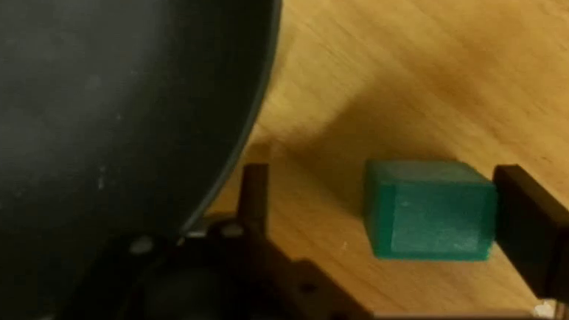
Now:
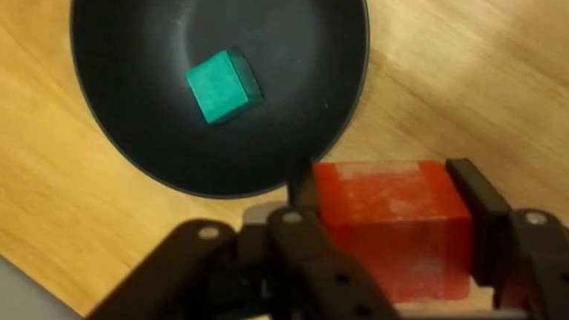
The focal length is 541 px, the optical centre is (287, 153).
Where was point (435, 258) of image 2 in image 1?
moved
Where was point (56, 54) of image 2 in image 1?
out of view
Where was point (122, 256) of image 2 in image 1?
out of view
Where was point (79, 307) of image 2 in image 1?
out of view
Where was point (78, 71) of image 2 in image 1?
out of view
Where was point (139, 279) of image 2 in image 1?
on the gripper
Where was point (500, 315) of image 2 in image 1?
on the gripper
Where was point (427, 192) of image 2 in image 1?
moved
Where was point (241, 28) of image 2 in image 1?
out of view
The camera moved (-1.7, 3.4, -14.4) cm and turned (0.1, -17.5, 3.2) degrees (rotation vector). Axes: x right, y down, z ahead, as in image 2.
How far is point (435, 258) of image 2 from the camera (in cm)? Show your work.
Match in image 1: it moved, so can't triangulate
Depth ≈ 14.2 cm
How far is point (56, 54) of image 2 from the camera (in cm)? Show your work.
Match in image 1: out of view, so can't triangulate
Depth ≈ 39.3 cm
